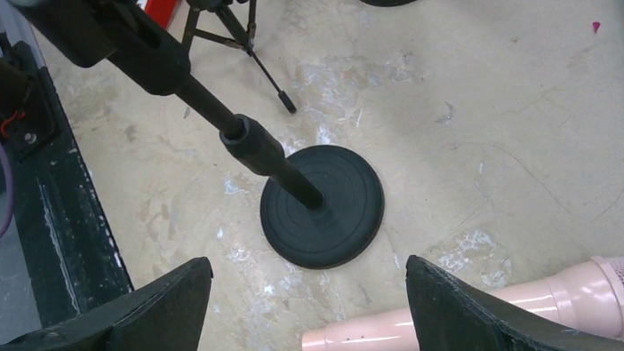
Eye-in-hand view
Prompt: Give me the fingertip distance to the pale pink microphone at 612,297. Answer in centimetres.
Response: That's about 18.8 cm.

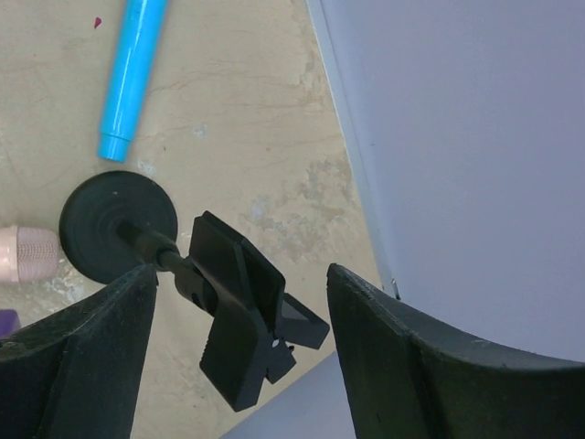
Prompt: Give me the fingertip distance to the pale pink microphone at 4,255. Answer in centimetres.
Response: That's about 24.0 cm.

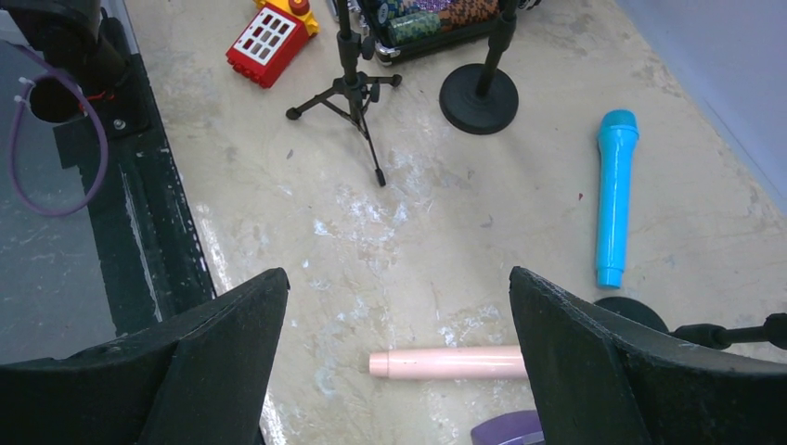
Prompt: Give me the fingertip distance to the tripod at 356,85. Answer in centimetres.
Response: That's about 36.0 cm.

